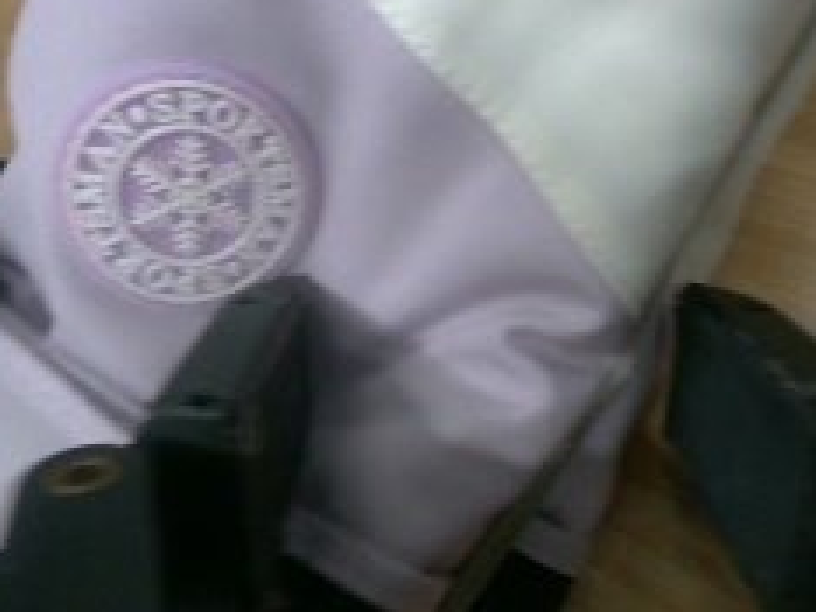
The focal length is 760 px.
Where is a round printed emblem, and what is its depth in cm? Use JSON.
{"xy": [187, 176], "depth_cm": 9.9}
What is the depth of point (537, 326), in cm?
8.8
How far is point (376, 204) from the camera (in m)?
0.10
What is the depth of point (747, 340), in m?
0.08
